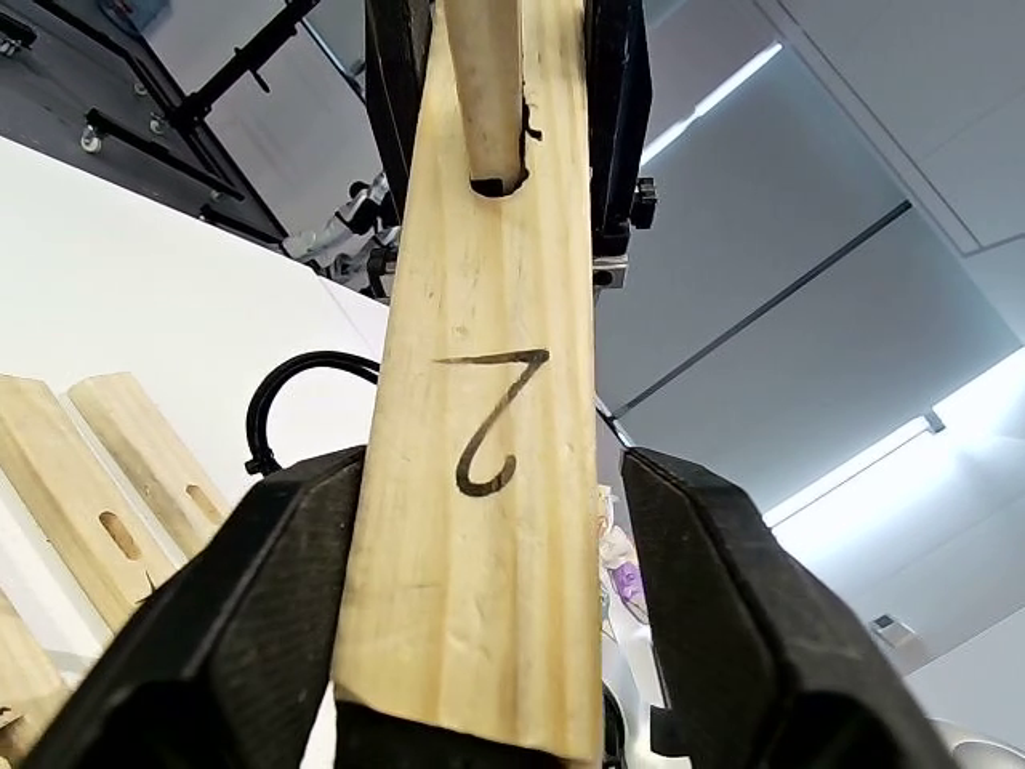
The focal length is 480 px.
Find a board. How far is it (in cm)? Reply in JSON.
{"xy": [468, 625], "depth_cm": 7.6}
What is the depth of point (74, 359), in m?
0.33
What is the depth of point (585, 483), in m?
0.09
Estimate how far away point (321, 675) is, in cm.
7.8
